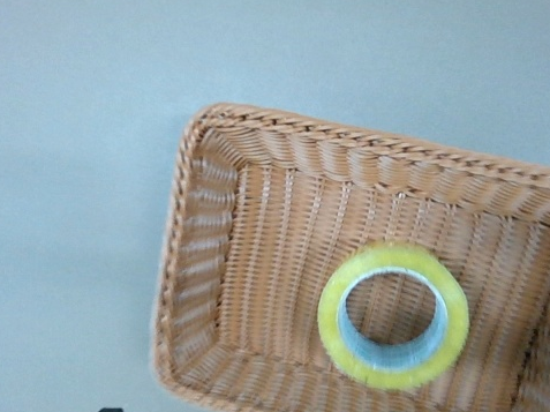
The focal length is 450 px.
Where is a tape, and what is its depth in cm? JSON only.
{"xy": [411, 364], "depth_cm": 34.6}
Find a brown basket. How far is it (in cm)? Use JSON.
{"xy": [279, 194], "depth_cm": 39.0}
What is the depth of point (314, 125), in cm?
32.0
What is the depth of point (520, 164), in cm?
29.7
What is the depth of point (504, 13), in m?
0.335
